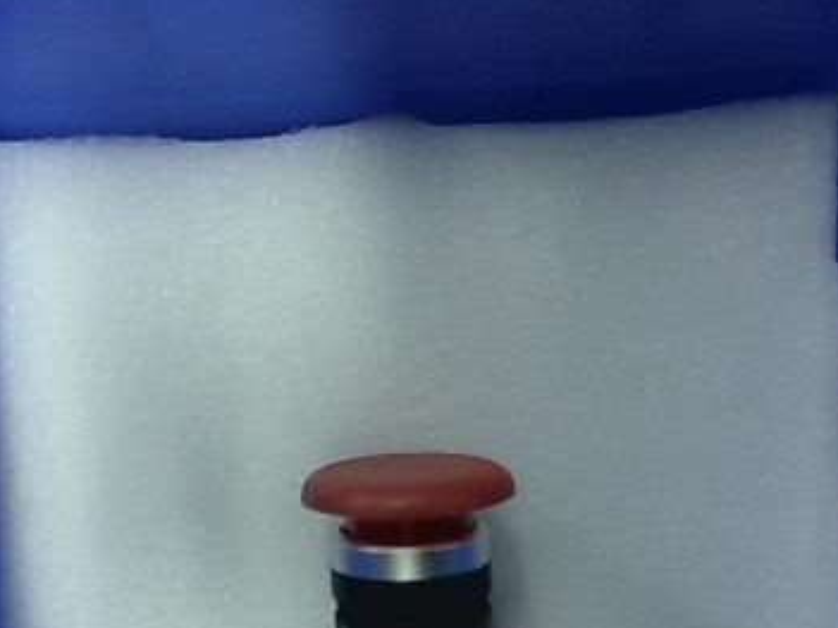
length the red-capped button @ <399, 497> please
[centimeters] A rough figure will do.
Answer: 4 centimetres
